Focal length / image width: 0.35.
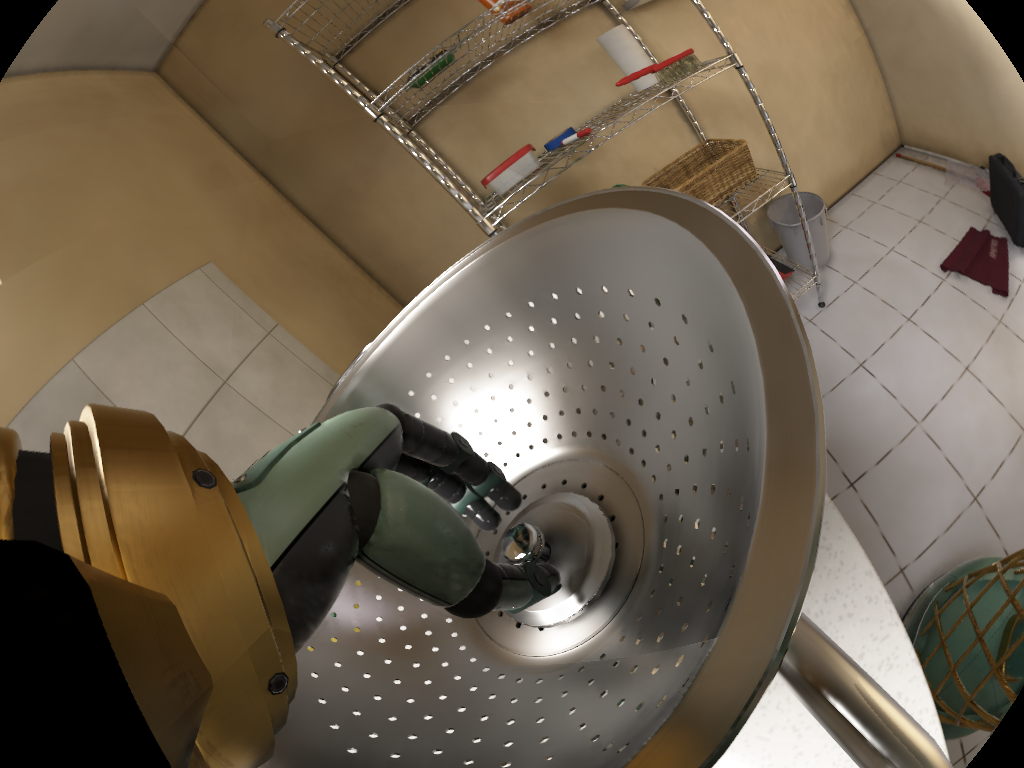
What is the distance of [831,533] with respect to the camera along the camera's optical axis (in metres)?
0.091

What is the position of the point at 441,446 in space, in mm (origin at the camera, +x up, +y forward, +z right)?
(-24, 134, -27)

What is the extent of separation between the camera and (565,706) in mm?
84

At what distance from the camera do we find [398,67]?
832 mm

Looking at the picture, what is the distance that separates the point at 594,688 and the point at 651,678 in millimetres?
31

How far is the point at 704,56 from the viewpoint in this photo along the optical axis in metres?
0.819

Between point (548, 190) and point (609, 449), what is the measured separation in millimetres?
1218

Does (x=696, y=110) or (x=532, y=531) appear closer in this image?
(x=532, y=531)

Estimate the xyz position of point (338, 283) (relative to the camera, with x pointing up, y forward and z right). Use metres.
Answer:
(0.332, 1.058, -0.573)

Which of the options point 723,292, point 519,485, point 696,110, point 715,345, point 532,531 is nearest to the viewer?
point 723,292

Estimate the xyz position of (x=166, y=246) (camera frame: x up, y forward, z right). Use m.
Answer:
(0.313, 0.499, -0.785)

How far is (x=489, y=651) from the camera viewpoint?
0.453 ft

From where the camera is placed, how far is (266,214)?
2.924 ft

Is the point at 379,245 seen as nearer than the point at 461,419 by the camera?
No

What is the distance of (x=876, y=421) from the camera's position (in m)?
0.658

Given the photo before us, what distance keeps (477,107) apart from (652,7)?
31.96 inches

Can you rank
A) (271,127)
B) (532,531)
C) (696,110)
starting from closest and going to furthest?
(532,531) < (271,127) < (696,110)

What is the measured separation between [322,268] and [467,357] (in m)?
1.066

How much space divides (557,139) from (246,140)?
3.803ft

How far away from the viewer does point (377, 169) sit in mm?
1042

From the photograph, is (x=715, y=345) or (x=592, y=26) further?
(x=592, y=26)

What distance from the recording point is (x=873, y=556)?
486mm

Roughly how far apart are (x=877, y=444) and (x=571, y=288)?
113.3 centimetres
